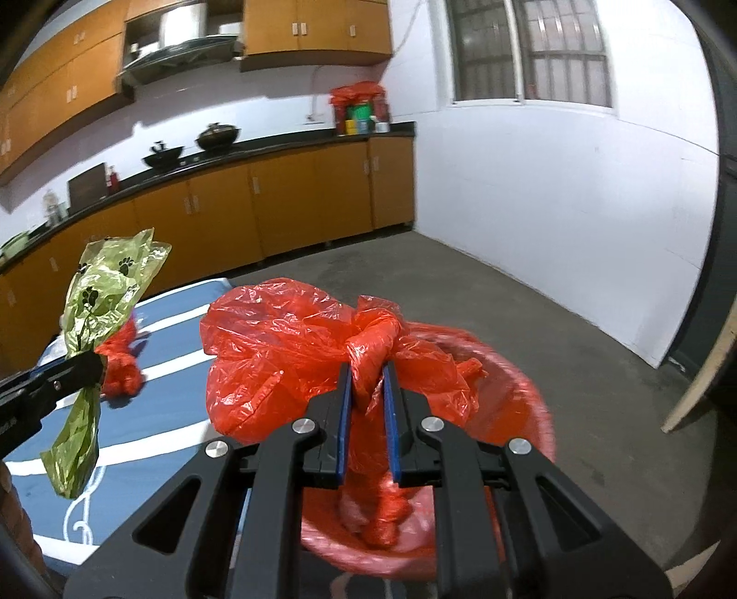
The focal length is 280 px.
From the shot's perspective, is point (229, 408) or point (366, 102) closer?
point (229, 408)

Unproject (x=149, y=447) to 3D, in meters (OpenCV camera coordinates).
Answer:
(-0.234, 0.158, 0.204)

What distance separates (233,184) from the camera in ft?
4.773

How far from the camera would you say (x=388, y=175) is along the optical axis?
1.891 metres

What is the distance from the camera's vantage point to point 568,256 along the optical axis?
1101 mm

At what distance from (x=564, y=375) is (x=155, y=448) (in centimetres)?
115.3

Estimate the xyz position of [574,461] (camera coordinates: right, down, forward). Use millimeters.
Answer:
(596, 467, 559)

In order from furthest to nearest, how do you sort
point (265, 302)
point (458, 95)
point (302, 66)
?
point (302, 66), point (458, 95), point (265, 302)

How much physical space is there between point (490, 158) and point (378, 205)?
883 millimetres

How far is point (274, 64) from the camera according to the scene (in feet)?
4.989

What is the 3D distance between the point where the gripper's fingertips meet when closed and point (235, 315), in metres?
0.075

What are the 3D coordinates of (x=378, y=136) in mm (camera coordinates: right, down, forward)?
(72, -1117, 1719)

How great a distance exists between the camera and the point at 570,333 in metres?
1.028

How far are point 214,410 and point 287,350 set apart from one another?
4.3 centimetres

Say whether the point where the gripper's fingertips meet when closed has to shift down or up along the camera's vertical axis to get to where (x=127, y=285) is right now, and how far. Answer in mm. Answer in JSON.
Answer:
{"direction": "up", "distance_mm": 46}

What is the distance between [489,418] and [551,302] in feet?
4.072

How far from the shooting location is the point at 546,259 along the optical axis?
122.8cm

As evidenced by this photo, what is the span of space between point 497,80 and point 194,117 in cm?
211.7

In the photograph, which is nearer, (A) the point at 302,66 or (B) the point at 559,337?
(B) the point at 559,337

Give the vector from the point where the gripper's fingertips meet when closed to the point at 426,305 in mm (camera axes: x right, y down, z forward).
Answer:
(272, -11, 1192)

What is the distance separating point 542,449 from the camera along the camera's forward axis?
0.192 m

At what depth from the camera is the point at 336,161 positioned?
5.522 ft

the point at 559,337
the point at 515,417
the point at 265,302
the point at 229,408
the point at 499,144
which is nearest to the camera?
the point at 229,408

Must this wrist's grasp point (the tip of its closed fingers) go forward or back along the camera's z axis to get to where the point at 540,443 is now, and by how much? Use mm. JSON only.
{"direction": "forward", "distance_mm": 71}

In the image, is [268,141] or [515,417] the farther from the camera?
[268,141]

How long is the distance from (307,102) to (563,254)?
6.921 ft

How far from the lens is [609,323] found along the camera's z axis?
960 millimetres
